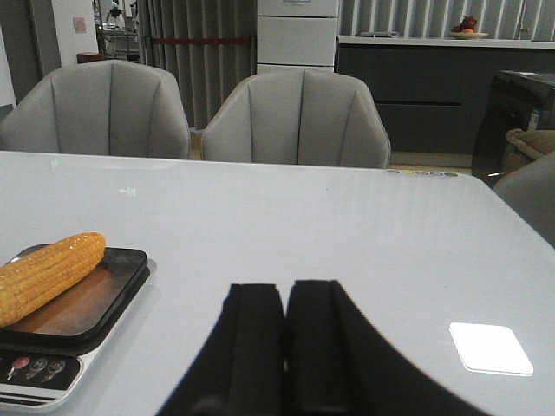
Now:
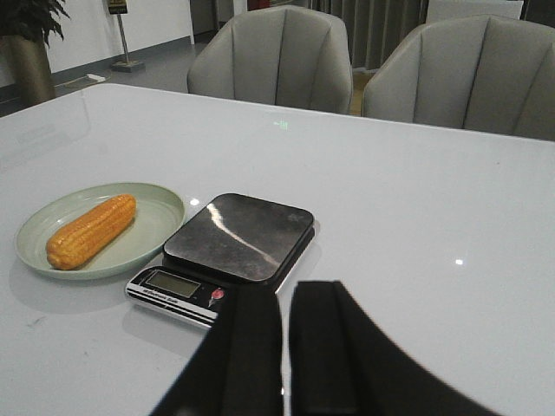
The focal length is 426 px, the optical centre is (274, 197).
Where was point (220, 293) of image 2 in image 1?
[25, 360]
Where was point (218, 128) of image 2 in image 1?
[35, 182]
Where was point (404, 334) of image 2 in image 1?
hidden
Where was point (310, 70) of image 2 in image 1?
[145, 122]
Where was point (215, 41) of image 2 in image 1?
[31, 95]
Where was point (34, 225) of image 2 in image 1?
out of view
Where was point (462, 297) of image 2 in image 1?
hidden
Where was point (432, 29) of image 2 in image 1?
[257, 81]
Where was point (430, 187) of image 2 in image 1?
[270, 215]
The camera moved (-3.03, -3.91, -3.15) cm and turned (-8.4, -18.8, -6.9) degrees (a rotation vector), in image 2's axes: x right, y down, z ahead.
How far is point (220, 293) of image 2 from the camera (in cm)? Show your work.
Match in image 1: (25, 360)
Lens distortion: small
Without the rotation = (25, 360) rotated by (8.4, 18.8, 6.9) degrees = (182, 258)
Parallax in x = 182 - 220 = -38 px
Pixels from centre = 182 - 274 = -92 px
Depth = (focal length * move right - pixels from centre * move ahead) / parallax = (426 * (-3.03) - (-92) * (-3.15)) / (-38) = (-1290.78 - 289.8) / (-38) = -1580.58 / (-38) = 41.6 cm
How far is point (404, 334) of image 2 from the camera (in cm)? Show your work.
Match in image 1: hidden, so can't triangulate
Estimated depth ≈ 41.0 cm
